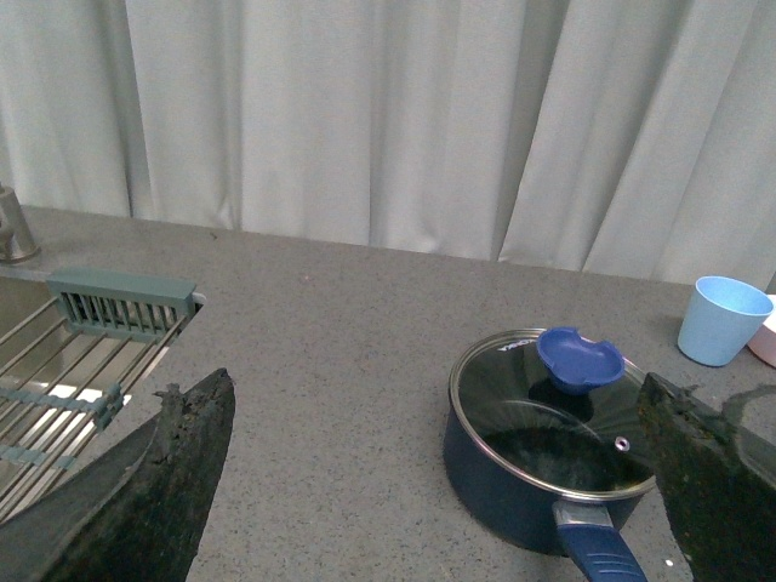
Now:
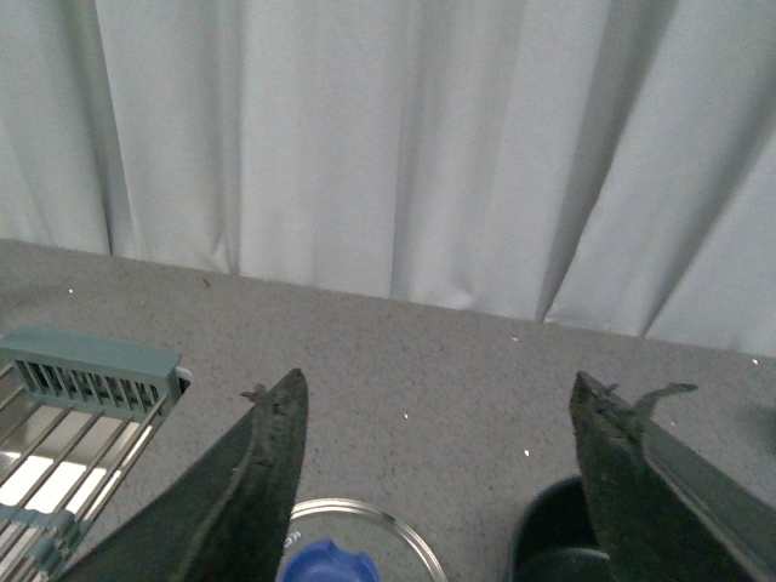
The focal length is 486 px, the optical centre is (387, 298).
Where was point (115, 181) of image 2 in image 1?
[136, 152]
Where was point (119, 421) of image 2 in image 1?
[144, 344]
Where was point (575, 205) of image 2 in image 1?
[514, 157]
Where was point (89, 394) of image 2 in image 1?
[120, 323]
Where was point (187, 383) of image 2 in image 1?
[200, 305]
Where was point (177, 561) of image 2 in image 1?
on the gripper
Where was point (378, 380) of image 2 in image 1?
[357, 300]
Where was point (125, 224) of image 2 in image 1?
[144, 190]
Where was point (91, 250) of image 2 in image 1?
[115, 214]
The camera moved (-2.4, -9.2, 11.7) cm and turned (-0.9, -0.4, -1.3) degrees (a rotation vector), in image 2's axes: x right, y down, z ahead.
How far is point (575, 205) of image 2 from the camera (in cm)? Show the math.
In image 1: (514, 157)
Lens distortion: small
Without the rotation = (514, 157) rotated by (0.9, 0.4, 1.3) degrees = (522, 151)
Parallax in y = 151 - 205 = -54 px
Pixels from centre = 151 - 298 = -147 px
Depth = (focal length * move down - pixels from centre * move ahead) / parallax = (486 * (-9.2) - (-147) * 11.7) / (-54) = (-4471.2 - (-1719.9)) / (-54) = -2751.3 / (-54) = 51.0 cm
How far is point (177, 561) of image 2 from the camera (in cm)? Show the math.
In image 1: it moves with the camera, so can't triangulate
Estimated depth: about 5.6 cm
